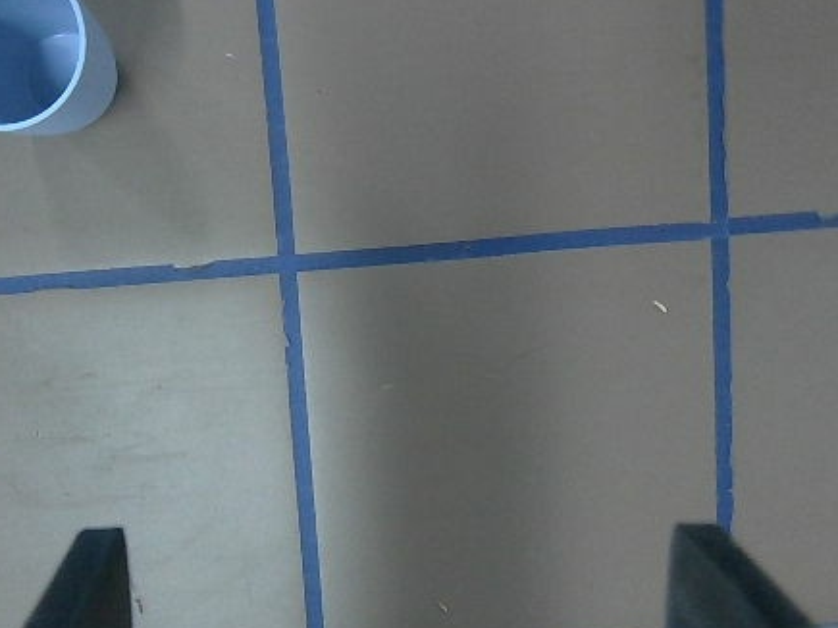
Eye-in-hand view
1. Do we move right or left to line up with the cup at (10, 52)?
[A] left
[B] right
A
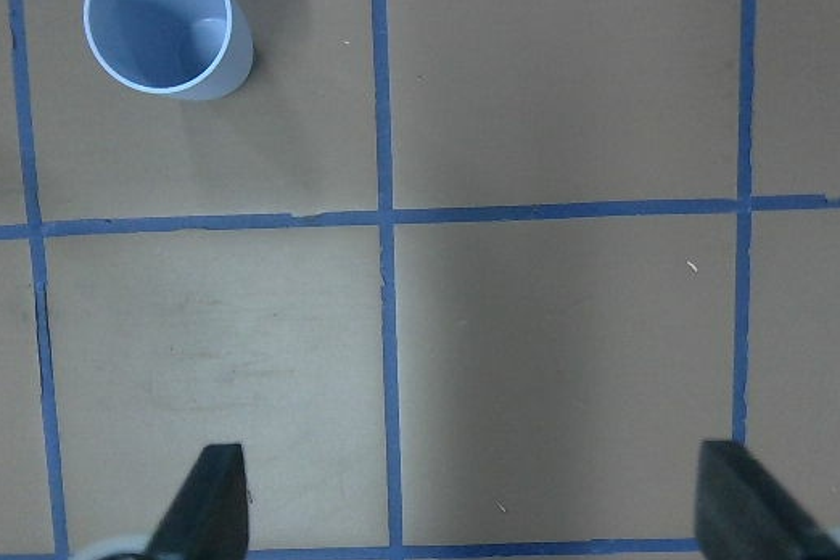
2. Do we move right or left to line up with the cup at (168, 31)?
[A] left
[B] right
A
